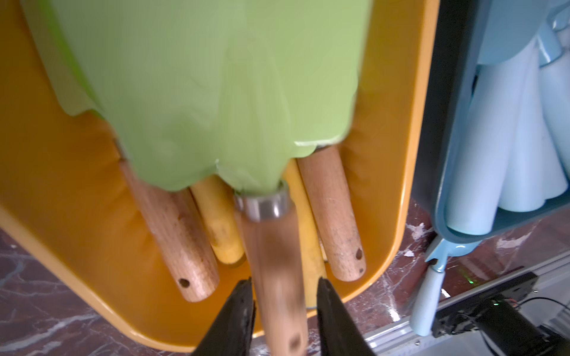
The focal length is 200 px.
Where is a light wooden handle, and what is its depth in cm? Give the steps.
Location: (321, 166)
Edge pixels: (316, 221), (352, 210)
Span in pixels = √((352 − 316)² + (221 − 210)²) = 38 px
Actual span ≈ 2.2 cm
Distance = focal length × actual span / span in pixels = 200 × 2.2 / 38 = 11.6 cm
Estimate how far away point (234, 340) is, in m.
0.068
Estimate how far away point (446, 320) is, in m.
0.345
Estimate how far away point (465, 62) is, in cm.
8.4
